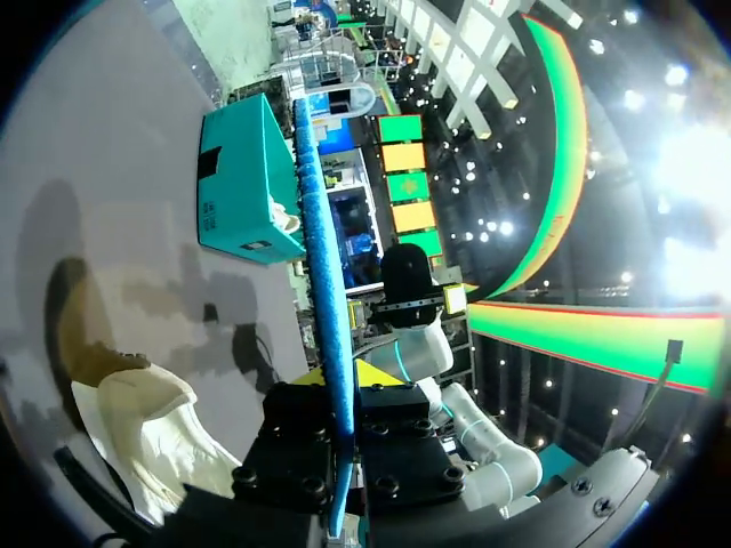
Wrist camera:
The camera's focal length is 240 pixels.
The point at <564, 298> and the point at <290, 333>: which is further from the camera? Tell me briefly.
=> I think the point at <564, 298>.
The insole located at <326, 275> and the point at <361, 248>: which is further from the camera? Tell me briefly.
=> I think the point at <361, 248>.
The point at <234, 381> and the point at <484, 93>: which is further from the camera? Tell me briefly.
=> I think the point at <484, 93>.
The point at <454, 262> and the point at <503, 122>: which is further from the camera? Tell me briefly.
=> I think the point at <454, 262>.
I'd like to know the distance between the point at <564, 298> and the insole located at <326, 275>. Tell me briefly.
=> Around 5.86 m.
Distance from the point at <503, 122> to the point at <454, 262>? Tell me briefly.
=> Close to 4.36 m.
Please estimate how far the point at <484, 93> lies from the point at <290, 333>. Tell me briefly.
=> approx 6.61 m
